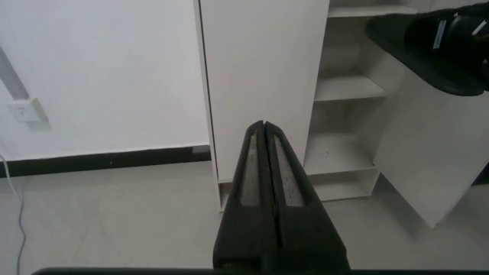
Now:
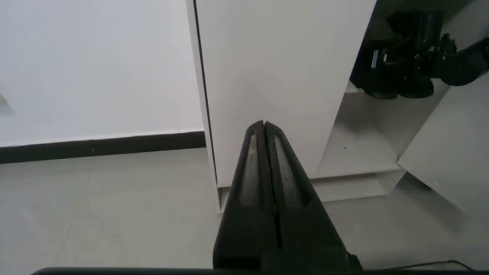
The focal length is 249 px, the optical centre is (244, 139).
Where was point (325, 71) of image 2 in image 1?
[297, 79]
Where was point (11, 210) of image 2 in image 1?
[39, 213]
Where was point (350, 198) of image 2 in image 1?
[335, 198]
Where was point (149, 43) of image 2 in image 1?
[165, 70]
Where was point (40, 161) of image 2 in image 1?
[65, 173]
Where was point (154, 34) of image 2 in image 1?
[170, 64]
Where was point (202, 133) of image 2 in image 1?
[206, 146]
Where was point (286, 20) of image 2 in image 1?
[265, 43]
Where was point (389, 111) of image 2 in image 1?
[360, 121]
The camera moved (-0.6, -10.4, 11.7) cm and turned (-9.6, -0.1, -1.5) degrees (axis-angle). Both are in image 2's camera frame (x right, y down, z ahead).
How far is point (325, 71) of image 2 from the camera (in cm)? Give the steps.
In image 1: (297, 79)
Lens distortion: small
Without the rotation = (297, 79) rotated by (9.6, 0.1, 1.5) degrees = (303, 34)
Disparity in y = 34 - 71 = -37 px
Pixels from centre = 34 - 139 = -105 px
Depth = (focal length · move down - pixels from centre · move ahead) / disparity = (249 · (-10.4) - (-105) · 11.7) / (-37) = (-2589.6 - (-1228.5)) / (-37) = -1361.1 / (-37) = 36.8 cm
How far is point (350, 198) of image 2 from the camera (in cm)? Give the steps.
In image 1: (335, 198)
Lens distortion: small
Without the rotation = (335, 198) rotated by (9.6, 0.1, 1.5) degrees = (332, 158)
Disparity in y = 158 - 198 = -40 px
Pixels from centre = 158 - 139 = 19 px
Depth = (focal length · move down - pixels from centre · move ahead) / disparity = (249 · (-10.4) - 19 · 11.7) / (-40) = (-2589.6 - 222.3) / (-40) = -2811.9 / (-40) = 70.3 cm
